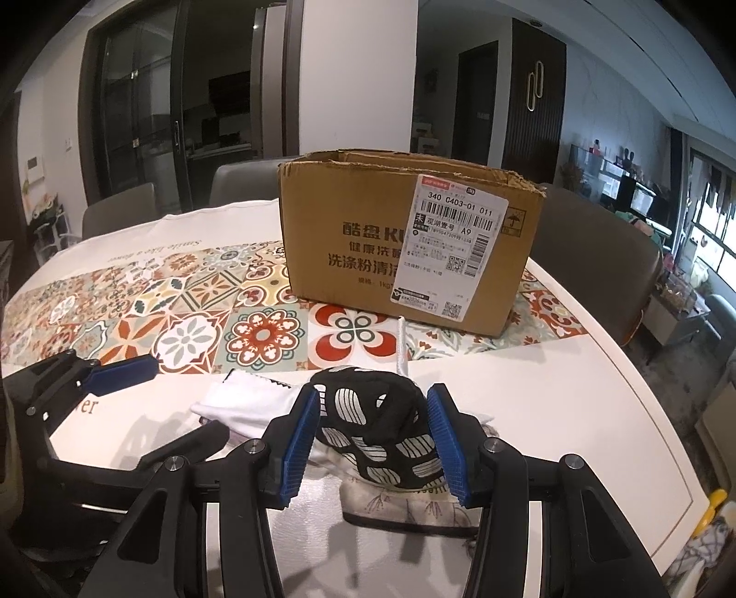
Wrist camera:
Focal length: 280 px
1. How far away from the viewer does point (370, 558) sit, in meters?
About 0.12 meters from the camera.
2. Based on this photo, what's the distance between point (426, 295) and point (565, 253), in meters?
roughly 0.35 meters
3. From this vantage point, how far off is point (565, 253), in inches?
Roughly 16 inches from the viewpoint.
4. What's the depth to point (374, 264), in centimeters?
The camera is 25 centimeters from point (374, 264).
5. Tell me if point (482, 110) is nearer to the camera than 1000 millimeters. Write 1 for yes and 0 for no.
0
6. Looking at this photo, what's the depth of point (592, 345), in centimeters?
Around 26 centimeters.
